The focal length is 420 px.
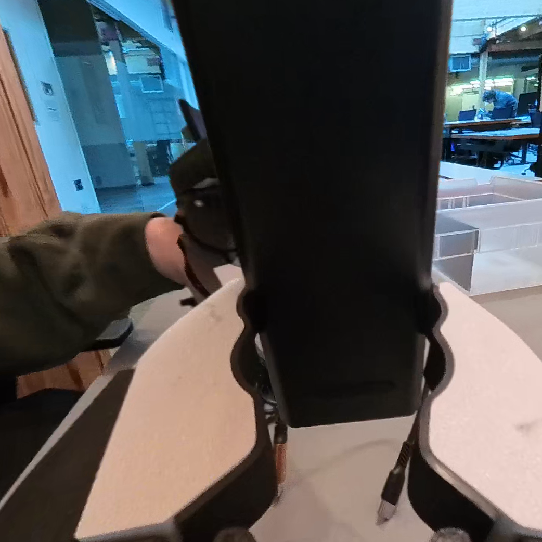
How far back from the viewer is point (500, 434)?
0.221ft

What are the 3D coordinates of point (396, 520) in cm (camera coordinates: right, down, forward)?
(6.3, 12.6, 19.0)

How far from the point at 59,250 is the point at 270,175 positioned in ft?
1.129

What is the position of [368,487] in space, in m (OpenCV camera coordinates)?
(0.054, 0.120, 0.214)

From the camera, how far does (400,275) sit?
0.107 metres

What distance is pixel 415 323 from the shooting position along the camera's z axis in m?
0.114

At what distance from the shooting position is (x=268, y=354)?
0.126m

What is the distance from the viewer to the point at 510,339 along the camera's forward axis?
0.299ft

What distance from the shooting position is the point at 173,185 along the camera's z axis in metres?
0.350

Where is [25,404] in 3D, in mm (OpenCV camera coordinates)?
(-216, 126, 415)

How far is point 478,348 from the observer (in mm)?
89

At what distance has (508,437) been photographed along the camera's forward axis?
66mm

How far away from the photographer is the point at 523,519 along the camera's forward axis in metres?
0.054
